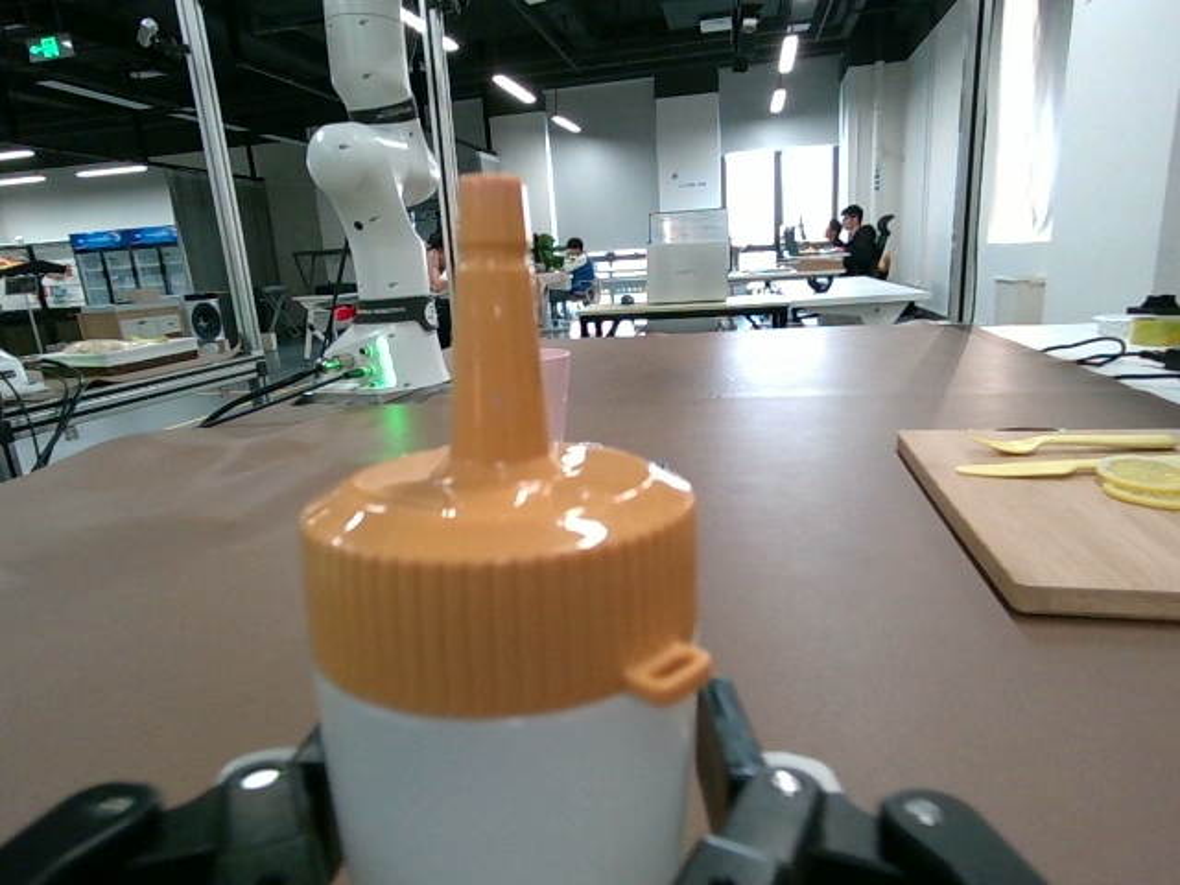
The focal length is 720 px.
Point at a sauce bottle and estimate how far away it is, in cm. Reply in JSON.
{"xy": [500, 629], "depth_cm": 8.7}
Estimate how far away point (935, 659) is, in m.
0.330
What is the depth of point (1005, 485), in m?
0.503
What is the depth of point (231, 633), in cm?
39.5
